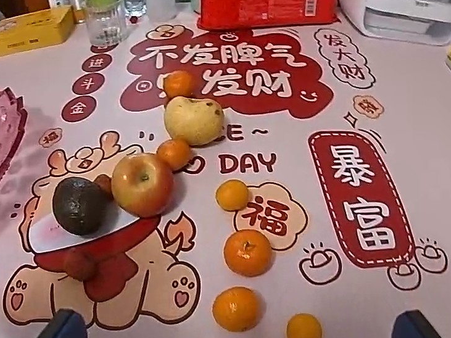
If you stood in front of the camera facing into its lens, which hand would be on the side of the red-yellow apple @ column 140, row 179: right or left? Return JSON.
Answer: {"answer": "right"}
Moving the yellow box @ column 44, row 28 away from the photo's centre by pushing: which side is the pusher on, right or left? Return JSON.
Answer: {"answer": "right"}
